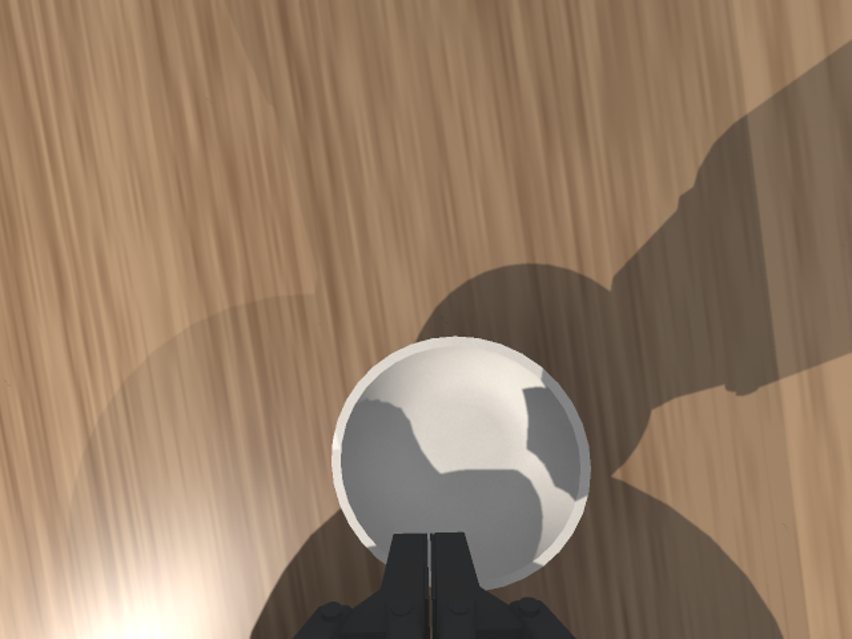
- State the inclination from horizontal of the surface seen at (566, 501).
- 68°.
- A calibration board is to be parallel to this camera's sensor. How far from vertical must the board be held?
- 81°.
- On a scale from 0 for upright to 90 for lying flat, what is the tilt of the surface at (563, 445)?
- 30°.
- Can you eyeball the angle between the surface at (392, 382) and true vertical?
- 32°.
